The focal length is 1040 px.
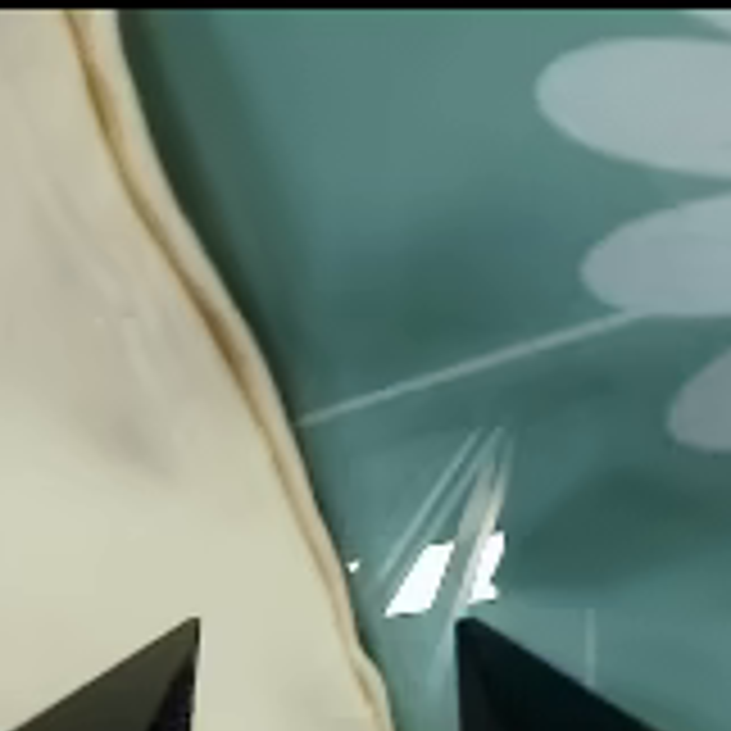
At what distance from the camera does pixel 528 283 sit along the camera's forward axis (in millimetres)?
146

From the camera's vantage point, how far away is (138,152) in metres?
0.16

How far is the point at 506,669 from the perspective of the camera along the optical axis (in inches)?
6.51

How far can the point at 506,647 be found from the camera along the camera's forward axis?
17.4 centimetres

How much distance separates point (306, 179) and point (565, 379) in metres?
0.05

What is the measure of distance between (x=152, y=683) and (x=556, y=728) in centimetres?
6.1

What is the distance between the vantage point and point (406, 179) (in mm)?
145

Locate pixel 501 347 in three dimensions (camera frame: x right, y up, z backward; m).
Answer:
(0.020, 0.003, -0.153)

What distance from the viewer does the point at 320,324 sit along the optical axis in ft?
0.54

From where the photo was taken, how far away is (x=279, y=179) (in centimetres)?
15.3

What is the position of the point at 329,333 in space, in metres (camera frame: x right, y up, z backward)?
(-0.006, 0.005, -0.165)

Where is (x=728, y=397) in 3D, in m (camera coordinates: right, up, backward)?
(0.049, -0.004, -0.142)

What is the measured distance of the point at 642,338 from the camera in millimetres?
143

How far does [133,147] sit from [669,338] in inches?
3.24

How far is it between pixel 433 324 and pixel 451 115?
0.03 meters

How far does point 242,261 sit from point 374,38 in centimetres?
4.2

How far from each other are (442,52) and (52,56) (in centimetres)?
5.9

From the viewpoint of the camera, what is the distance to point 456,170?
0.14m
